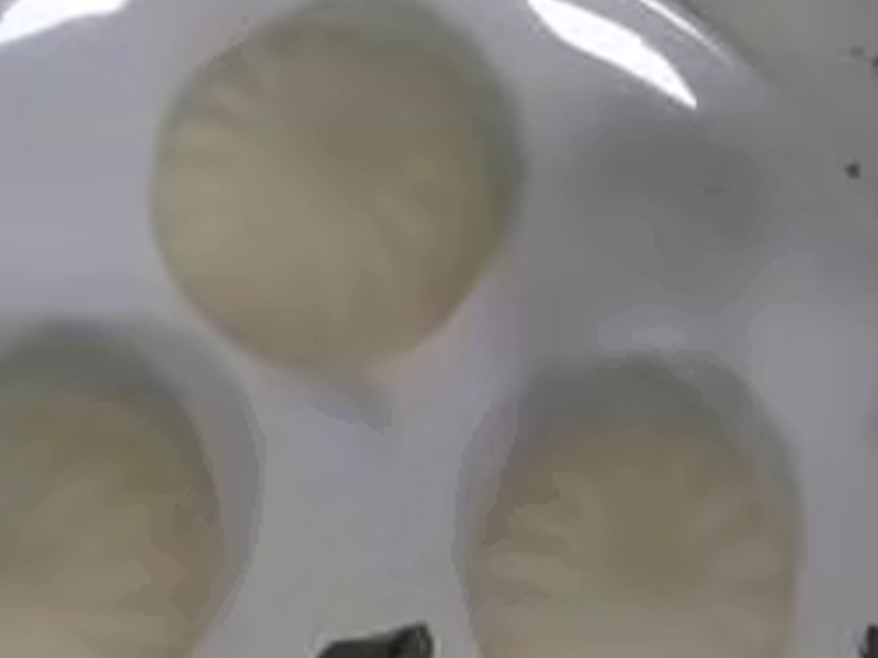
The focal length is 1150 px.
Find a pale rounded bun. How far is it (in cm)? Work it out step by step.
Location: (323, 194)
Opposite edges: (327, 1), (327, 365)
Span in the image = 365 - 1 = 364 px
Real span ≈ 8.7 cm
Depth = focal length × real span / span in the image = 1150 × 8.7 / 364 = 27.5 cm
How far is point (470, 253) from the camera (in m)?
0.28
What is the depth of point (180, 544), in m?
0.26
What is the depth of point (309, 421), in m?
0.28
